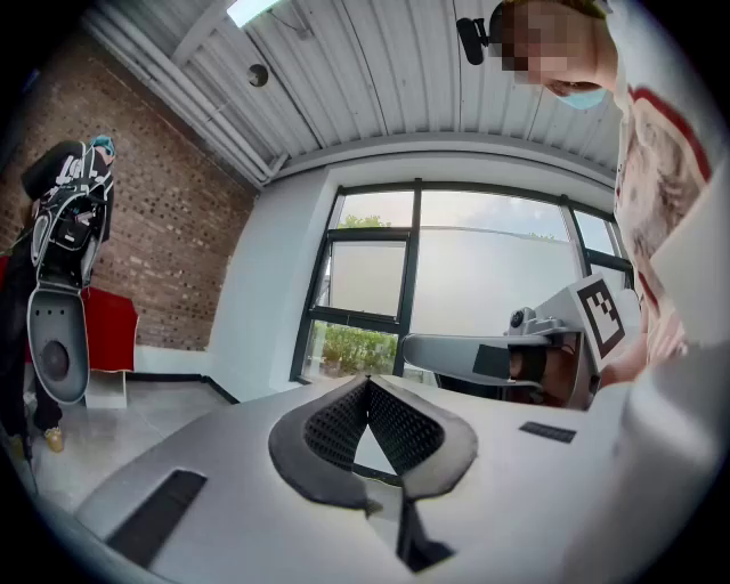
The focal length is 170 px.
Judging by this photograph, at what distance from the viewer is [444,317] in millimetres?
1335

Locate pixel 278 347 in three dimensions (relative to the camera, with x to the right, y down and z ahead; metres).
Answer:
(-0.762, 0.485, 1.362)

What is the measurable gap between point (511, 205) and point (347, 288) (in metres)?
1.920

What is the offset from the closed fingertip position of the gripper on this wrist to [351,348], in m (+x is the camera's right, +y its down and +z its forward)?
(-0.140, 0.456, 1.381)

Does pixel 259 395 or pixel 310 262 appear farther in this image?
pixel 310 262

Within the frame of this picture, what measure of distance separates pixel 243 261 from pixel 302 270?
0.814 m

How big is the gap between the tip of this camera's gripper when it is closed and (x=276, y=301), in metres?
1.499

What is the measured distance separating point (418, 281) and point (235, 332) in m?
1.832

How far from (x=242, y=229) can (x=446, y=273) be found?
2462mm

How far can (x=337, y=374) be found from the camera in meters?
1.469

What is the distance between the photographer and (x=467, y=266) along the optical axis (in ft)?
4.508

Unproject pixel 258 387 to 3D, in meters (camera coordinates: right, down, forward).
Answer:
(-0.929, 0.823, 1.222)

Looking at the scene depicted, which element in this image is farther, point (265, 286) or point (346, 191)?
point (346, 191)

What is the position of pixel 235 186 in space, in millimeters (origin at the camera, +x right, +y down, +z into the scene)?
(-1651, -1329, 1652)

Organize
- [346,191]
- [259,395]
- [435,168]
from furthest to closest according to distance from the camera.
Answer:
[346,191] → [435,168] → [259,395]

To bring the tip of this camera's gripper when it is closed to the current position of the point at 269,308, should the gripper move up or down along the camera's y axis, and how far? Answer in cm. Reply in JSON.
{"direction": "down", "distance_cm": 9.5}

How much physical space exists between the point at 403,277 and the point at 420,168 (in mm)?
1182

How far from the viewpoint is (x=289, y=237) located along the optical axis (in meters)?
1.547

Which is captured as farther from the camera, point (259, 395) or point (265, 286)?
point (265, 286)

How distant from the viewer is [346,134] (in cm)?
149.1

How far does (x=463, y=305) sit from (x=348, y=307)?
3.315ft

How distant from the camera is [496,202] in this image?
1417mm

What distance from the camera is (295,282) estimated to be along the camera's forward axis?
1.496m

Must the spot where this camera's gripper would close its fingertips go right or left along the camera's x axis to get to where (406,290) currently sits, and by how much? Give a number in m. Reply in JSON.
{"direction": "right", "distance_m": 0.319}

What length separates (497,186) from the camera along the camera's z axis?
141.5cm

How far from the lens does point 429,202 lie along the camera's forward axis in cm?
161.3

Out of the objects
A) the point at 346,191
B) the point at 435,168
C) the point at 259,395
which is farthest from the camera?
the point at 346,191
